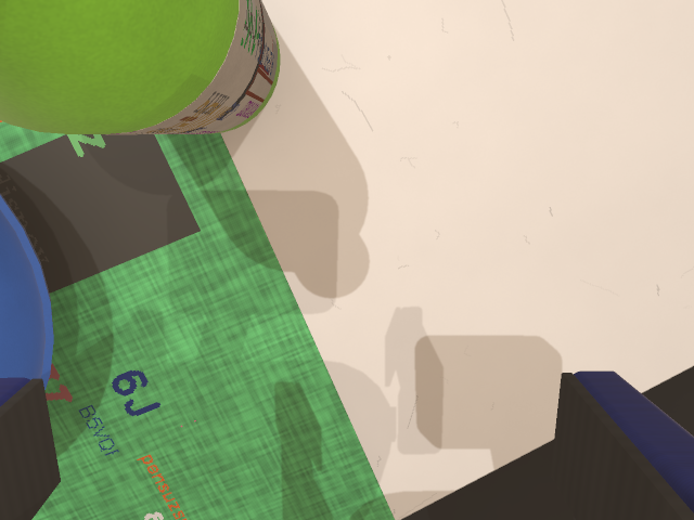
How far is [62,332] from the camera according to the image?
0.795 feet

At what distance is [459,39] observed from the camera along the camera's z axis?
0.222 metres

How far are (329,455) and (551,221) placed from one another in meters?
0.151

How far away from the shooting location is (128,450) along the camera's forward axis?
257 mm

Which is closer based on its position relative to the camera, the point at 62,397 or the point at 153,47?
the point at 153,47

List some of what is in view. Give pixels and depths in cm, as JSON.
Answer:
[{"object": "bottle", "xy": [136, 65], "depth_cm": 8.8}]

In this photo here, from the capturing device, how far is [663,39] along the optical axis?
0.739 ft

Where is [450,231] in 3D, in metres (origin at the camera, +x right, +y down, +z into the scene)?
(0.046, -0.013, 0.240)

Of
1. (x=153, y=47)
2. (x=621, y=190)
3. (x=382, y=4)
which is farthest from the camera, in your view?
(x=621, y=190)

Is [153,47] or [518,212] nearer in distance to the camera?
[153,47]

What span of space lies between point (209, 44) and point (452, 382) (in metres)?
0.200

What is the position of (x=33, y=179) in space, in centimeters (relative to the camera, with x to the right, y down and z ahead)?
(-13.2, -3.4, 22.7)

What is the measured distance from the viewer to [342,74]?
0.731 ft

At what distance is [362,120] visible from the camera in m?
0.227

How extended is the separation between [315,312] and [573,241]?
0.121 metres

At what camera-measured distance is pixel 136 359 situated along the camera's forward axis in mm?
247

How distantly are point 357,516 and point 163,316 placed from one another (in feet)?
0.452

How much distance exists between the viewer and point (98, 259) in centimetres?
23.6
